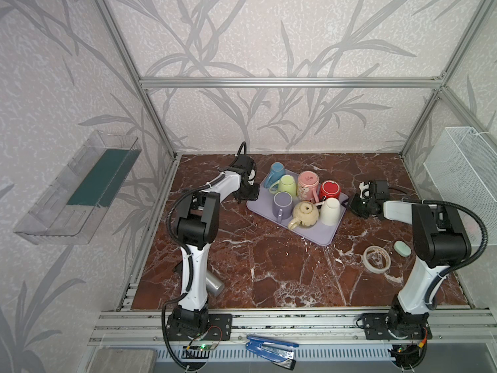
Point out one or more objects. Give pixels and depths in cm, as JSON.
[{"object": "clear tape roll", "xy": [376, 259], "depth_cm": 89.6}]
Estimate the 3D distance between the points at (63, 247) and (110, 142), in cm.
33.4
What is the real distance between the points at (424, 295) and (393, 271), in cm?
28.7
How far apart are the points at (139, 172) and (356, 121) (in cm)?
98.6
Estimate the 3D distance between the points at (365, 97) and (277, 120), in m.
0.400
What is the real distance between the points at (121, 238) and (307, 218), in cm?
68.8
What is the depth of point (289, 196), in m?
0.969
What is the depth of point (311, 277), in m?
0.856
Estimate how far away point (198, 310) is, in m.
0.645
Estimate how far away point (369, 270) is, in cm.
86.4
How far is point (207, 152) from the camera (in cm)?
127.8
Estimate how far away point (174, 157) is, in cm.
125.4
